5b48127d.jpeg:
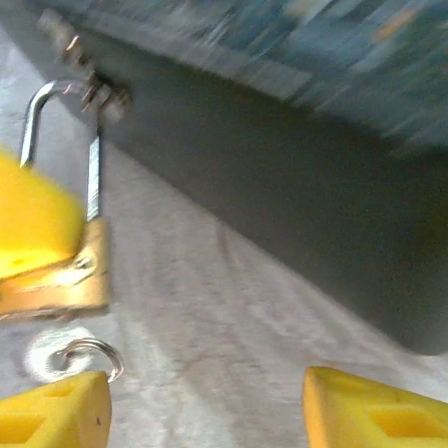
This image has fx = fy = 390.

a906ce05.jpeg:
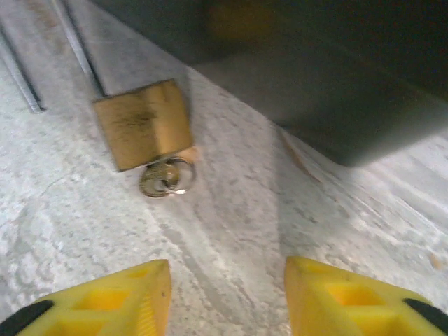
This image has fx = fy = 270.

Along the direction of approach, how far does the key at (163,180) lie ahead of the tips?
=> 0.030 m or so.
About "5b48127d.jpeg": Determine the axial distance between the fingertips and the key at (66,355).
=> 0.069 m in the pointing direction.
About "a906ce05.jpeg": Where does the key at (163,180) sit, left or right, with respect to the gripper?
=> I'm going with left.
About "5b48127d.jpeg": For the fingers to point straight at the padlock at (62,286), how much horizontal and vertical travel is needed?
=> 0.037 m left and 0.018 m up, then it's aligned.
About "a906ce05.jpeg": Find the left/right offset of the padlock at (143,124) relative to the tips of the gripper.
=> Maybe 0.029 m left.
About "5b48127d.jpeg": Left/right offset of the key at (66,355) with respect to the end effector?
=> It's 0.062 m left.
